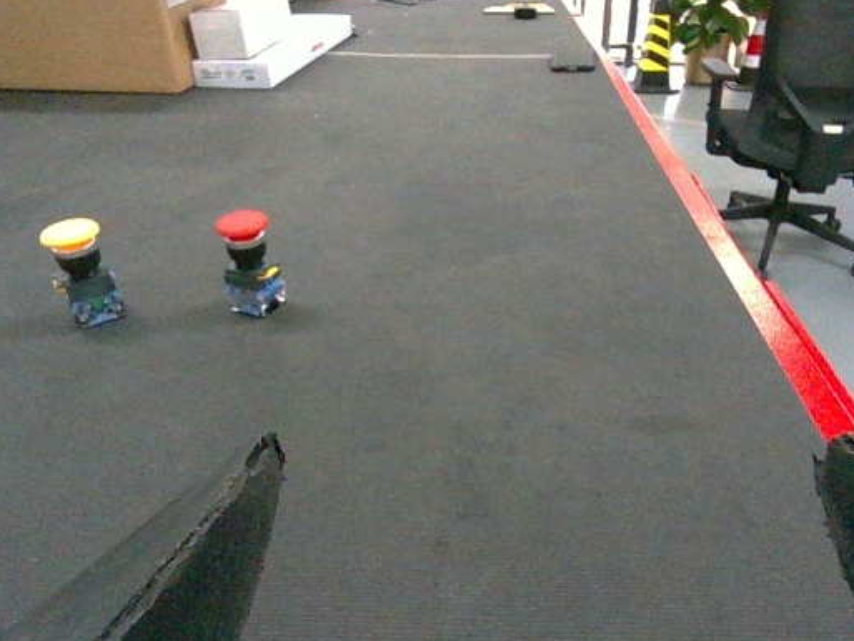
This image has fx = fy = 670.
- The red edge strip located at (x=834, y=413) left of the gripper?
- no
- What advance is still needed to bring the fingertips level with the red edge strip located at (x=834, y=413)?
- 27.7 centimetres or so.
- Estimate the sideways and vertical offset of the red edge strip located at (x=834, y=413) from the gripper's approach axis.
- Move 22.1 centimetres right and 21.7 centimetres down.
